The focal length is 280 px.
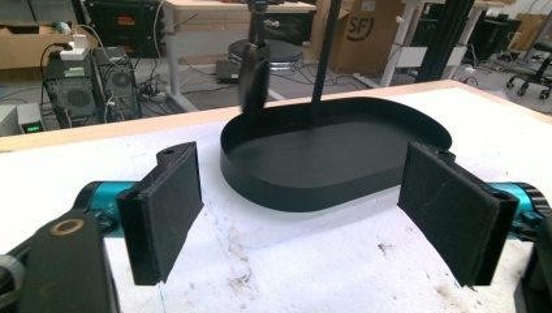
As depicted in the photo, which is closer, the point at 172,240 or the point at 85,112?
the point at 172,240

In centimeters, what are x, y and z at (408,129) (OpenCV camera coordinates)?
(19.1, -3.9, 40.8)

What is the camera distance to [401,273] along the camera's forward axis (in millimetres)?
218

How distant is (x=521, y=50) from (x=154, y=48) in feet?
13.836

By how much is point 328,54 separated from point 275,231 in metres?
0.218

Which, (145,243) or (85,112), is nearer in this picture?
(145,243)

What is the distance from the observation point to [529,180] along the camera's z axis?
0.344m

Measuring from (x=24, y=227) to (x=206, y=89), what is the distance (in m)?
1.899

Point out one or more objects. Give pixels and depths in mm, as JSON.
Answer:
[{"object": "black tray", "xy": [339, 159], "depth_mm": 336}]

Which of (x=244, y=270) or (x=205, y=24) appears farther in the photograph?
(x=205, y=24)

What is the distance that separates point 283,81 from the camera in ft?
7.496

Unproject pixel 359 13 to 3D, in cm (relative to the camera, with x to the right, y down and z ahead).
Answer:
(70.3, -120.0, 236.3)

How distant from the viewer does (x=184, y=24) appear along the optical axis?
1.661 m

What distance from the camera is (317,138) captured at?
1.210ft

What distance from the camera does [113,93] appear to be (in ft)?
4.597

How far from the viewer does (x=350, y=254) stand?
0.227 m

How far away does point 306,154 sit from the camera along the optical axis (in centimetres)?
33.9

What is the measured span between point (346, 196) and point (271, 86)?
1.985 m
